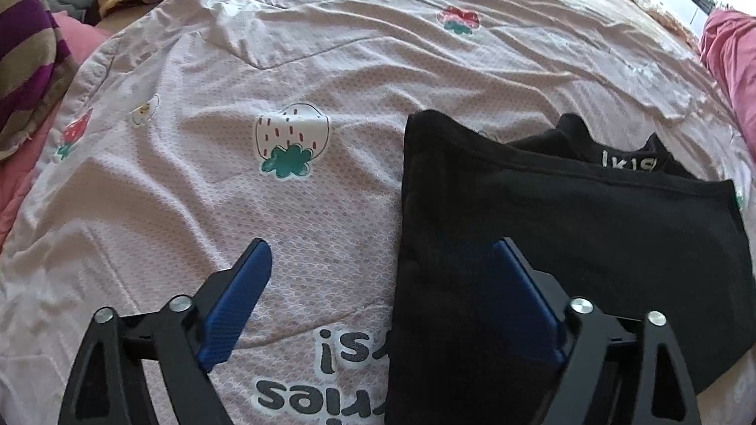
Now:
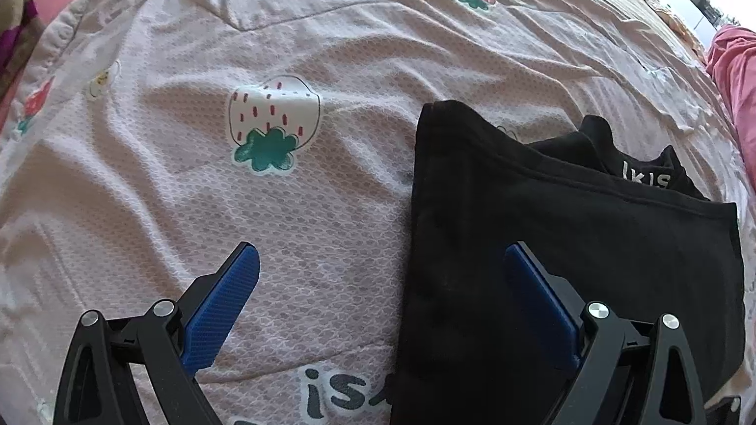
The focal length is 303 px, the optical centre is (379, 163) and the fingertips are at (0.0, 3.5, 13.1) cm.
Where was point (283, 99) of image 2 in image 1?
[298, 121]
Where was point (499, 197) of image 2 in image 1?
[475, 184]
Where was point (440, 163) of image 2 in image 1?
[420, 159]
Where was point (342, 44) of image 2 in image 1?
[344, 75]
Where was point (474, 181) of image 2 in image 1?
[452, 172]
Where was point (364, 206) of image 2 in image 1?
[366, 198]
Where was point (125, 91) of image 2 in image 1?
[165, 120]
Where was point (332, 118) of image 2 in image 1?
[338, 133]
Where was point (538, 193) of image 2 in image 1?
[513, 180]
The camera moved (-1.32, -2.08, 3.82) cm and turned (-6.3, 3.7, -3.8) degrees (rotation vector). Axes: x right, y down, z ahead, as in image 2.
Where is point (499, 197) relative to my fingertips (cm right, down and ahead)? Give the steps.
Match in image 1: (475, 184)
Lens distortion: small
With the camera's turn undone = (475, 184) rotated by (6.3, -3.7, 3.8) degrees = (453, 156)
Disparity in x = 453 − 499 = -46 px
Pixels from centre = 453 − 379 = 74 px
Depth = (focal length × move right − pixels from centre × move ahead) ÷ disparity = (303 × (-1.32) − 74 × 3.82) ÷ (-46) = (-399.96 − 282.68) ÷ (-46) = -682.64 ÷ (-46) = 14.8 cm
Right of the camera ≈ 6.2 cm
Down from the camera ≈ 1.7 cm
From the fingertips = (right, down, depth) − fingertips = (6.2, 1.7, 14.8) − (0.0, 3.5, 13.1) = (6.2, -1.8, 1.7) cm
Would the fingertips close on that exact spot? no
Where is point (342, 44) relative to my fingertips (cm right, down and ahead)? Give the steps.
Match in image 1: (344, 75)
Lens distortion: too large to triangulate
Depth ≈ 19.7 cm
Right of the camera ≈ -2.6 cm
Down from the camera ≈ -8.3 cm
From the fingertips = (right, down, depth) − fingertips = (-2.6, -8.3, 19.7) − (0.0, 3.5, 13.1) = (-2.6, -11.8, 6.6) cm
Would the fingertips close on that exact spot? no
